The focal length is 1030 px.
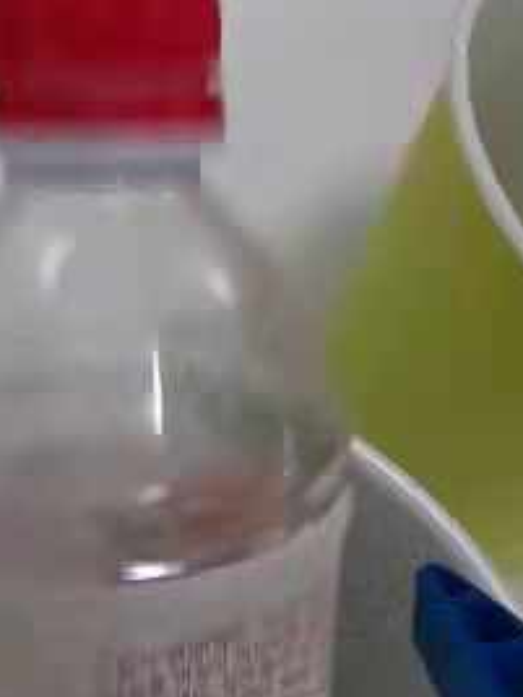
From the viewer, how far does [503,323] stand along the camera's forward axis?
302mm

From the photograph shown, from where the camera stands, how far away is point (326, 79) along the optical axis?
607mm

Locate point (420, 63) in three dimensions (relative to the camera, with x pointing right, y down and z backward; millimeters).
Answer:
(96, -175, -633)

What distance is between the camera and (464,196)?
0.296 metres

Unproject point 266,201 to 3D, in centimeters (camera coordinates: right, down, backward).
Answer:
(0.2, -8.0, -55.5)

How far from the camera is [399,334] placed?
1.194 feet

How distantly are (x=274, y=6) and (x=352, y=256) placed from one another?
0.180 meters

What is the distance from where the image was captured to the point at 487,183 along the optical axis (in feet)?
0.927

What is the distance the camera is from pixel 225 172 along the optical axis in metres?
0.555

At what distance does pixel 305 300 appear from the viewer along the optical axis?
0.533 m

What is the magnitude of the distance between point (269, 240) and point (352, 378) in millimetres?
144

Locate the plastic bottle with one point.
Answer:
(113,625)

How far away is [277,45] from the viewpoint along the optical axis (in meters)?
0.610
